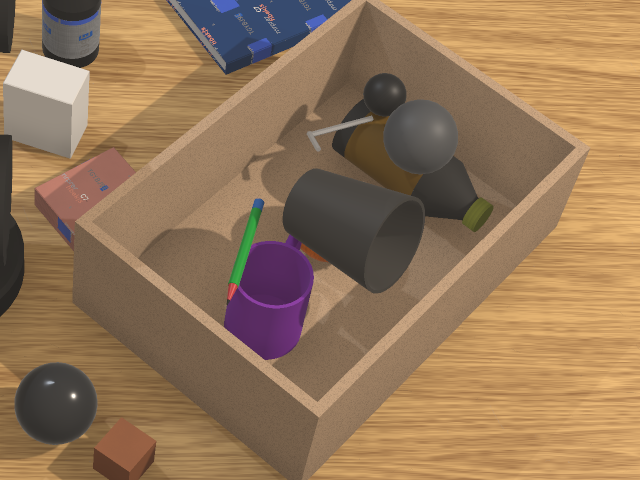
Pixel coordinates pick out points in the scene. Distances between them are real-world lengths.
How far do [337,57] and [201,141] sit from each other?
0.662 feet

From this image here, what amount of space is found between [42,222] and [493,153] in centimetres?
42.0

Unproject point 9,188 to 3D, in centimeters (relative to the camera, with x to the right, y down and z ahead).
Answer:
(-25.8, -4.3, 137.1)

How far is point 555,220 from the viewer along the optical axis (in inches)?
60.55

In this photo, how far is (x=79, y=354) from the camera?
1408 millimetres

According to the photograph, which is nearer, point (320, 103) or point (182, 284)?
point (182, 284)

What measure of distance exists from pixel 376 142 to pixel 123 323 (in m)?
0.296

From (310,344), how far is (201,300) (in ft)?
0.340

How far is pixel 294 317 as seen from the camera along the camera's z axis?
4.544 ft

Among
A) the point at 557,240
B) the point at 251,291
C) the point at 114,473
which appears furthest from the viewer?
the point at 557,240

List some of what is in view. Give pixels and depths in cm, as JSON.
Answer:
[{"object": "hex key", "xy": [335, 128], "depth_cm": 150.8}, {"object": "pen", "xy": [244, 247], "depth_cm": 138.1}]

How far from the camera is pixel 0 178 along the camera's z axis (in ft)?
4.283

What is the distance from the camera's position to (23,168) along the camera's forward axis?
59.58 inches

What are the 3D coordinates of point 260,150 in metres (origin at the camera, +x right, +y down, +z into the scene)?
(-0.056, -0.084, 1.548)

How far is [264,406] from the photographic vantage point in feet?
4.313

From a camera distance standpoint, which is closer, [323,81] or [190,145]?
[190,145]

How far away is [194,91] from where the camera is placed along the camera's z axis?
159.5 cm

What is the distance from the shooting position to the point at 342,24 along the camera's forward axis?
4.984 feet
